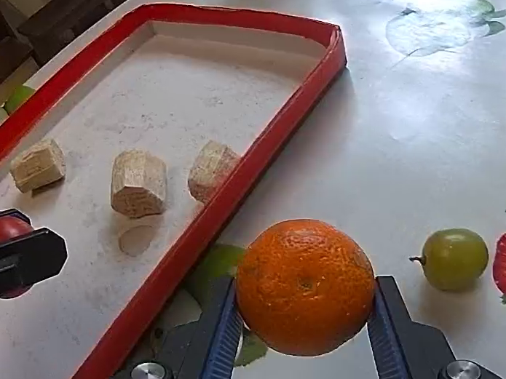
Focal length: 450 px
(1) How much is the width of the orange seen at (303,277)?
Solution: around 3.4 cm
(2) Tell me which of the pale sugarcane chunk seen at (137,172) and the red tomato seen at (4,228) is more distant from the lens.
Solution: the pale sugarcane chunk
